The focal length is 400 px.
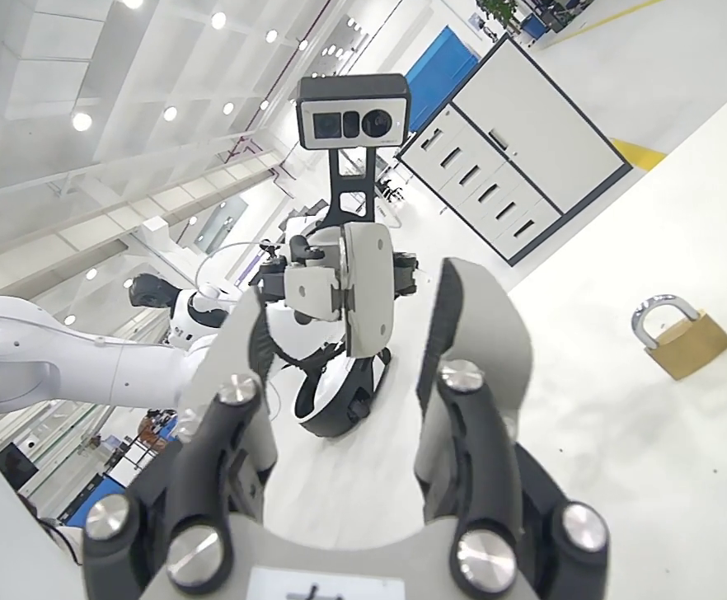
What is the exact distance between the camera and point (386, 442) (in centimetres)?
176.9

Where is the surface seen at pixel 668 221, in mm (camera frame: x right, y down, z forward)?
(304, -79, 397)

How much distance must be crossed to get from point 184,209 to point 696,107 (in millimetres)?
5349

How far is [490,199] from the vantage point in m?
2.012

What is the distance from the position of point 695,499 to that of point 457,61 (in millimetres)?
2094

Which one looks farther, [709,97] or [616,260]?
[709,97]

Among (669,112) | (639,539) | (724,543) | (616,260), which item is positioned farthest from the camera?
(669,112)

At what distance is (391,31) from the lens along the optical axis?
18.418 ft

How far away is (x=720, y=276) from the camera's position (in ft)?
1.017

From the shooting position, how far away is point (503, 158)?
6.298 feet

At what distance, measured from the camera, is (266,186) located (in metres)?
5.502

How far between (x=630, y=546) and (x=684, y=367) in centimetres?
12.4

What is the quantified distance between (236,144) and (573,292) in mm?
6341

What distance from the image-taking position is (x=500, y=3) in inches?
199.46

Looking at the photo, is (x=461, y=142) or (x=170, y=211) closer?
(x=461, y=142)

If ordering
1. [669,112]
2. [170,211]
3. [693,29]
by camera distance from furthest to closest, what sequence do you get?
1. [170,211]
2. [693,29]
3. [669,112]

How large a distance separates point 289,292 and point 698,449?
0.866ft

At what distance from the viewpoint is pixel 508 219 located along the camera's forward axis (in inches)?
80.77

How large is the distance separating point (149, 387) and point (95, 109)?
4.503 metres

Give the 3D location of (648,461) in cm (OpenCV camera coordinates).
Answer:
(18.8, 10.5, 26.7)

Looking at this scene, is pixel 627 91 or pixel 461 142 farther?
pixel 627 91

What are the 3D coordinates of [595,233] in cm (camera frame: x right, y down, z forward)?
(28.5, -8.3, 49.0)

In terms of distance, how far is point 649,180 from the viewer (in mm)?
465
